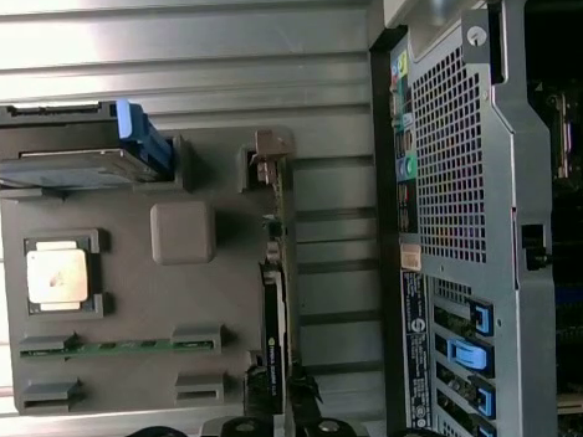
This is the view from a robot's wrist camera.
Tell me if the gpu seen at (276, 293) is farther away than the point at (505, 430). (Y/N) Y
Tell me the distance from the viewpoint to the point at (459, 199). ~269 mm
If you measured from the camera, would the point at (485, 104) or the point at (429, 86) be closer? The point at (485, 104)
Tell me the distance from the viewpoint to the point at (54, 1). ~360 mm
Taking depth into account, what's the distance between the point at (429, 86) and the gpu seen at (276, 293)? ~153 mm
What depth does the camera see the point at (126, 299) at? ~355 mm
